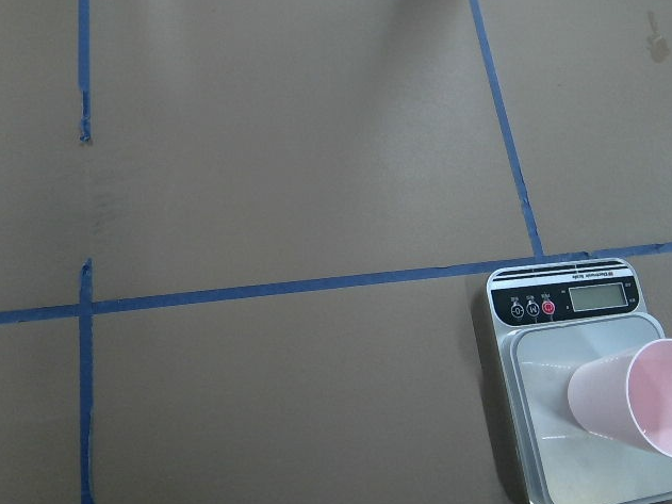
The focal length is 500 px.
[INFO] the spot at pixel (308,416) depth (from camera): 39.9 cm.
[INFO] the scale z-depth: 43.0 cm.
